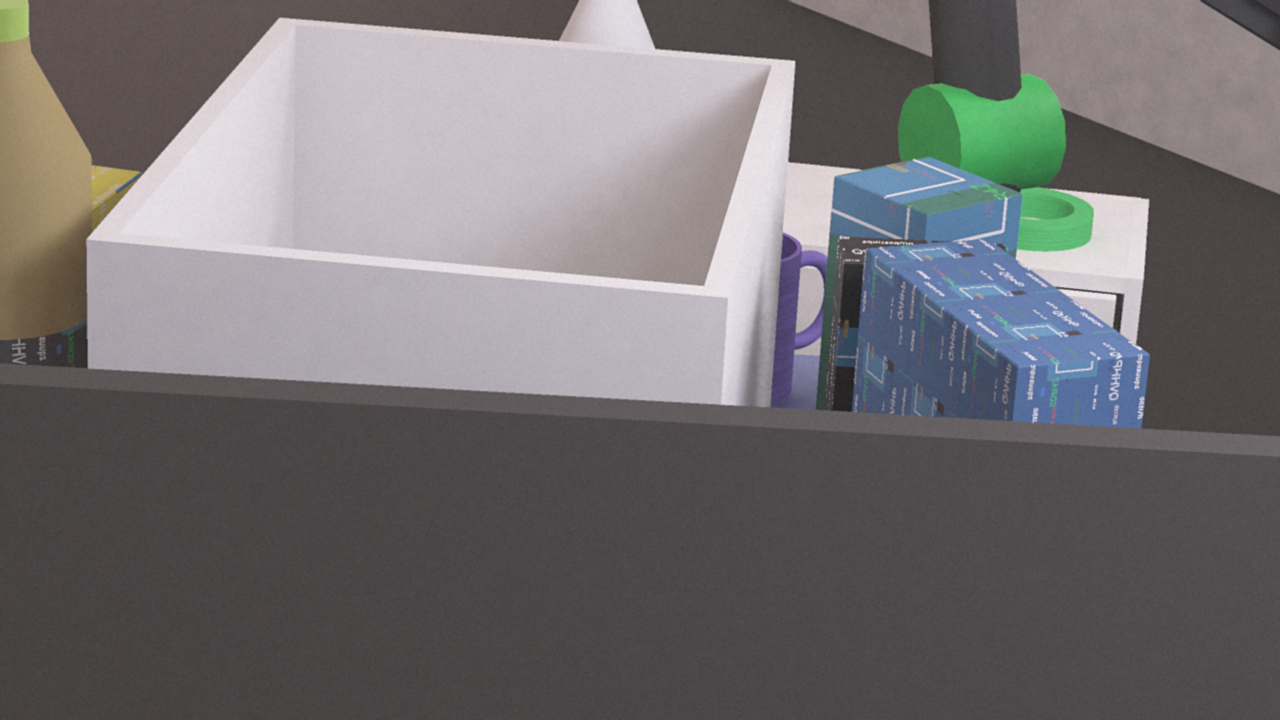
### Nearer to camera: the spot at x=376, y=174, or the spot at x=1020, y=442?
spot at x=1020, y=442

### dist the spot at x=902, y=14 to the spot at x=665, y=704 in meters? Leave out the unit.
4.82

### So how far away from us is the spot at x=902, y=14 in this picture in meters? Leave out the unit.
5.98

